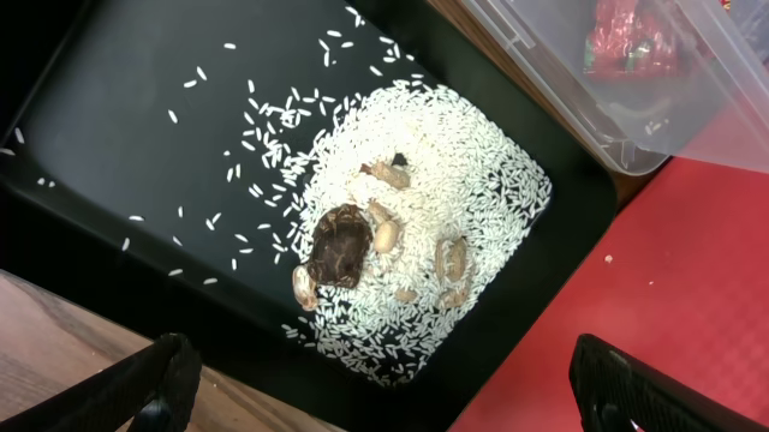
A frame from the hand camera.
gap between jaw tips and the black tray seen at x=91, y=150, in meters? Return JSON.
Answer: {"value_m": 0.174}
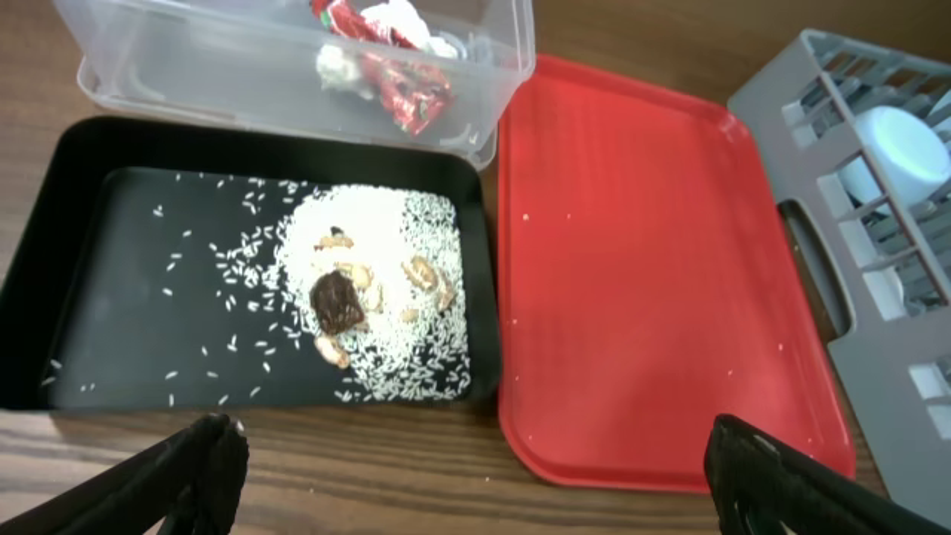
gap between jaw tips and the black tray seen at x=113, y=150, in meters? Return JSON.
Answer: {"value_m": 0.345}
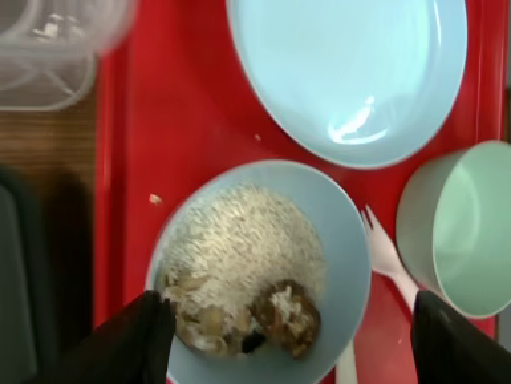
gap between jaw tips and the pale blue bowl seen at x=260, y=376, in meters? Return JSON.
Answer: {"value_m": 0.148}
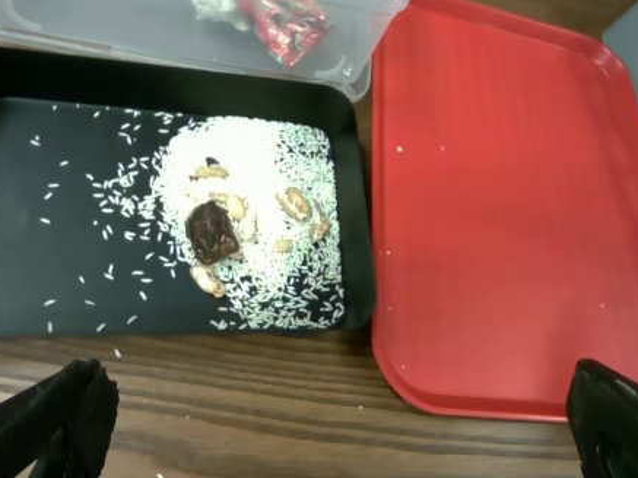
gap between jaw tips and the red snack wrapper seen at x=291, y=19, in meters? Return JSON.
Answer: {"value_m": 0.305}
